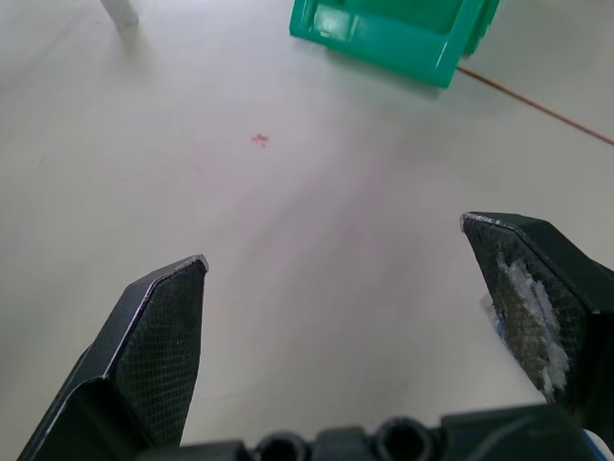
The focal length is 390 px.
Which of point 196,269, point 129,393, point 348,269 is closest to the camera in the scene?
point 129,393

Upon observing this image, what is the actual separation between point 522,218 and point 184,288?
74 millimetres

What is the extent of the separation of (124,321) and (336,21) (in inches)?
9.49

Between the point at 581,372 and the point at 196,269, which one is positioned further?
the point at 196,269

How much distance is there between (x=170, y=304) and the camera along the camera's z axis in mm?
80

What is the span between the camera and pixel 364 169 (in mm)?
236

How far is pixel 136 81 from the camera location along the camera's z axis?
27.6 centimetres

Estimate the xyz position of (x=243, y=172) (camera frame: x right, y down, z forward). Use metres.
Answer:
(-0.039, -0.036, 0.239)

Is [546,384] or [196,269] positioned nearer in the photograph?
[546,384]

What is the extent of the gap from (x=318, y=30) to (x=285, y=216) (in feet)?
0.428

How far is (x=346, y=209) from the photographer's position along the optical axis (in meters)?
0.226

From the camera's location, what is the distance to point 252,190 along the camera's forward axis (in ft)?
0.765

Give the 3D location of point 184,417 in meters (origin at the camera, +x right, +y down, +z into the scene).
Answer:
(-0.025, 0.038, 0.078)

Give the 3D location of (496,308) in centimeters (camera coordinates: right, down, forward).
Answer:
(4.2, 1.7, 8.7)

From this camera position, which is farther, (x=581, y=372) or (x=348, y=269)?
(x=348, y=269)

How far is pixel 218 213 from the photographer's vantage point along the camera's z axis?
227 millimetres

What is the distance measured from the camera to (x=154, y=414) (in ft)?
0.221

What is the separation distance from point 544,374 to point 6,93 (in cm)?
35.4

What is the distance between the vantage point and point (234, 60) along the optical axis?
0.278 meters

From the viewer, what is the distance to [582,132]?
0.767 ft

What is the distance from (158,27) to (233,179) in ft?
0.517

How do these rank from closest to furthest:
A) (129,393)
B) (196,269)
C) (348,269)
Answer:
(129,393), (196,269), (348,269)
